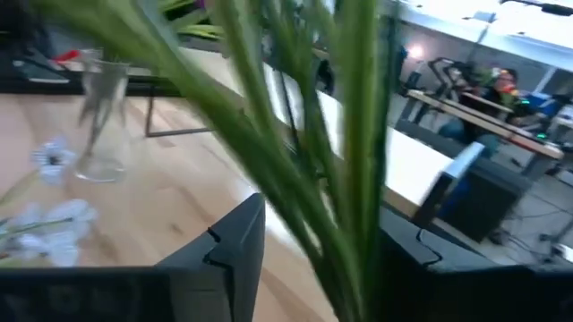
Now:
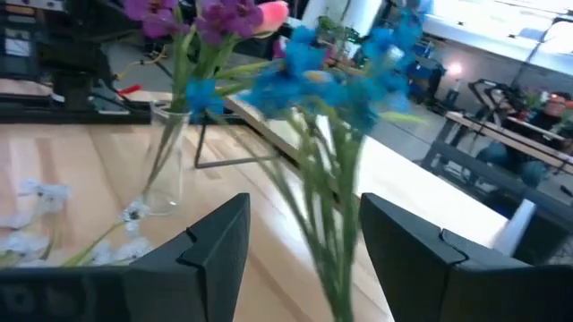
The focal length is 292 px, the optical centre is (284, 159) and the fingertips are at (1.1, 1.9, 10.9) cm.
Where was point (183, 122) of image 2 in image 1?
[122, 73]
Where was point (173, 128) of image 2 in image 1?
[109, 82]
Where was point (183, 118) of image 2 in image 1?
[120, 69]
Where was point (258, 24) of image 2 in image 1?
out of view
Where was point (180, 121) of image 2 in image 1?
[117, 72]
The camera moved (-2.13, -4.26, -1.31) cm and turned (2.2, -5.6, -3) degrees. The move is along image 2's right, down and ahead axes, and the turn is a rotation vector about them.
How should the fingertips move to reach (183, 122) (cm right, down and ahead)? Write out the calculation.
In image 1: (122, 73)
Lens distortion: small
Without the rotation = (122, 73) rotated by (-2.2, 5.6, 3) degrees = (163, 82)
Parallax in y = 82 - 122 = -40 px
Pixels from centre = 82 - 159 = -77 px
Depth = (focal length · move down - pixels from centre · move ahead) / parallax = (292 · (-4.26) - (-77) · (-1.31)) / (-40) = (-1243.92 - 100.87) / (-40) = -1344.79 / (-40) = 33.6 cm
Right of the camera = (x - centre x) · depth / focal length = (183 - 284) · 33.6 / 292 = -11.6 cm
Down from the camera = (y - centre y) · depth / focal length = (122 - 159) · 33.6 / 292 = -4.3 cm
From the fingertips = (right, down, depth) - fingertips = (-11.6, -4.3, 33.6) - (1.1, 1.9, 10.9) = (-12.7, -6.2, 22.7) cm
Would the fingertips close on that exact spot? no
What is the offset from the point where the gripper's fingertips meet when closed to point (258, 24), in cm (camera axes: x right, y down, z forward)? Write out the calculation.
In image 1: out of view, so can't triangulate
Depth ≈ 26.6 cm
Right of the camera = (x - centre x) · depth / focal length = (258 - 284) · 26.6 / 292 = -2.4 cm
Down from the camera = (y - centre y) · depth / focal length = (24 - 159) · 26.6 / 292 = -12.3 cm
From the fingertips = (right, down, depth) - fingertips = (-2.4, -12.3, 26.6) - (1.1, 1.9, 10.9) = (-3.5, -14.2, 15.7) cm
Would the fingertips close on that exact spot? no
